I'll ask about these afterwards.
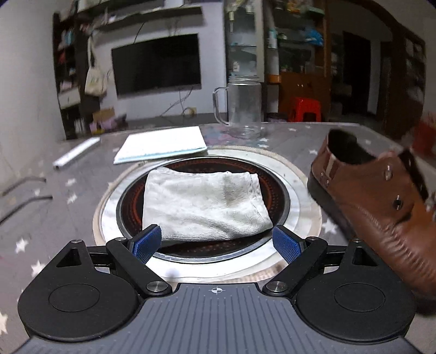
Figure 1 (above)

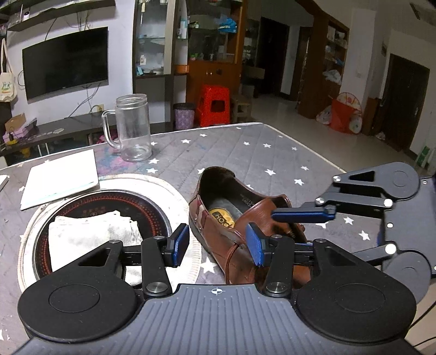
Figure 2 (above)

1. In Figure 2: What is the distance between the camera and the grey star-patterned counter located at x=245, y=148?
around 20.8 inches
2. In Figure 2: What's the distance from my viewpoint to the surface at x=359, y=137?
around 119.4 inches
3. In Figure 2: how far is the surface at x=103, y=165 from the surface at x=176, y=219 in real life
around 9.3 inches
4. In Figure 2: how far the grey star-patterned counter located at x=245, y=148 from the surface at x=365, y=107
around 157.2 inches
